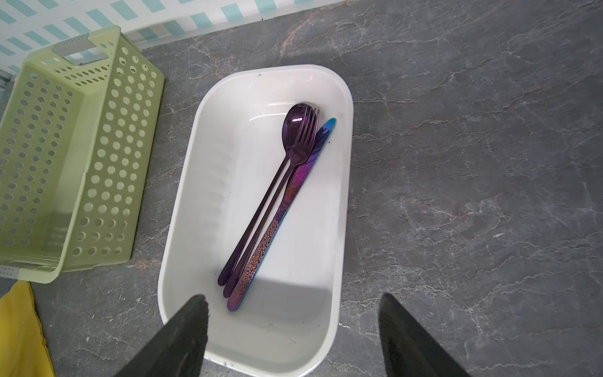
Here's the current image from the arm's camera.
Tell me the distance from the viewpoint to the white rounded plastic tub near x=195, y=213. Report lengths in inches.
9.4 in
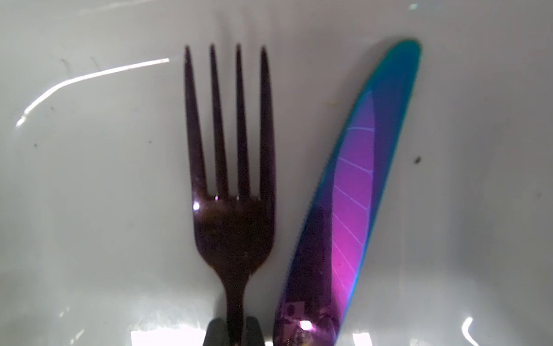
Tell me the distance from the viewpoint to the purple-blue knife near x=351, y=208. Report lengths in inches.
3.4 in
